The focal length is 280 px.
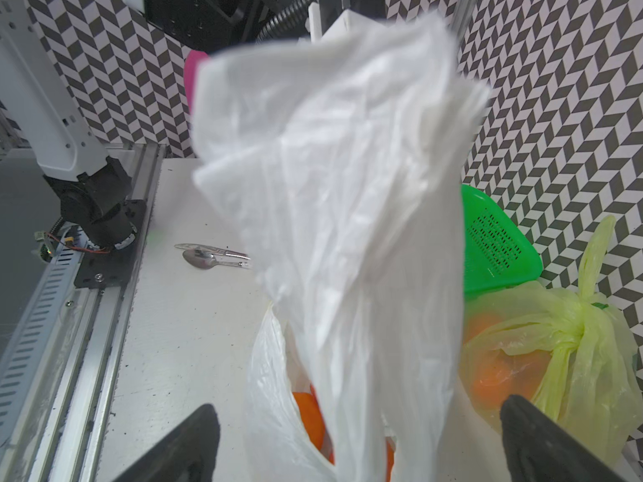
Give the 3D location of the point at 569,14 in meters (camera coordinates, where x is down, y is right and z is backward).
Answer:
(-0.355, 0.415, -0.457)

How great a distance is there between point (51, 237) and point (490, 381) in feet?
2.44

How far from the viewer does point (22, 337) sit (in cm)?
42.5

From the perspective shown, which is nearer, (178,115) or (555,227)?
(555,227)

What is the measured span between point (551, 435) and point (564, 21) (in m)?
0.66

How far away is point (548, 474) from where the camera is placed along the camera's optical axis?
0.07 m

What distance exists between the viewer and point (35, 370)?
1.306 feet

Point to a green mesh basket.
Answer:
[494, 248]

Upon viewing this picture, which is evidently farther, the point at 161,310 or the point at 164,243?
the point at 164,243

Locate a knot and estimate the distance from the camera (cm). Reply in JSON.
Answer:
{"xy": [577, 333], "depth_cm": 31.0}

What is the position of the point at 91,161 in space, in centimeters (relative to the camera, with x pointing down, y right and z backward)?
(-10.5, -32.6, -43.3)

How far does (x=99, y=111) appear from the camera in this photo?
694 mm

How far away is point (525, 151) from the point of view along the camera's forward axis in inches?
21.17

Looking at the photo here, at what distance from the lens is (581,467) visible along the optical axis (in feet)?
0.19

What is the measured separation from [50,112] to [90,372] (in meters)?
0.32

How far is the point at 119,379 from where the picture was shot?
400 mm

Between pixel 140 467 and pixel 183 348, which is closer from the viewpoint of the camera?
pixel 140 467

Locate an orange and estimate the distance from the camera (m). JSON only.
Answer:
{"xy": [502, 373], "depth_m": 0.360}

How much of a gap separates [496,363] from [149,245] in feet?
2.03

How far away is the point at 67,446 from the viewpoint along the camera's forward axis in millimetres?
345
